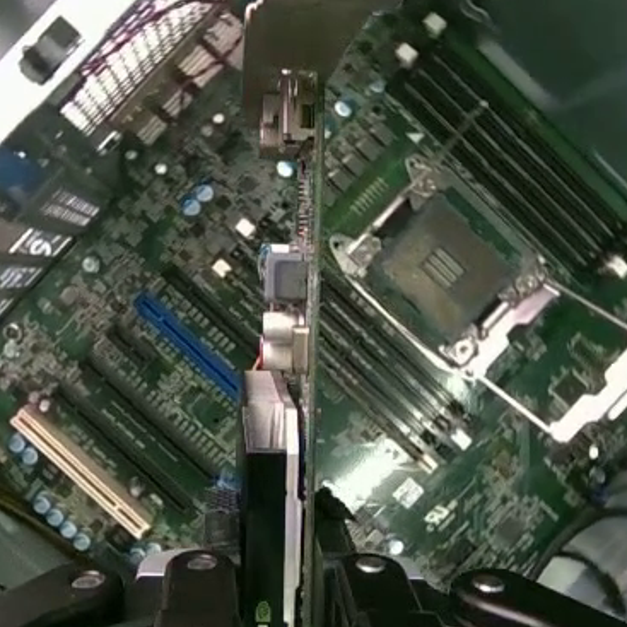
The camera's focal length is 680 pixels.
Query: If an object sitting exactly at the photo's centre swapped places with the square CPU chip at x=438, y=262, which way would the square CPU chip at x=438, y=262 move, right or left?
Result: Left.
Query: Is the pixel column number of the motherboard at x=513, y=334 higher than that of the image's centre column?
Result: Yes.
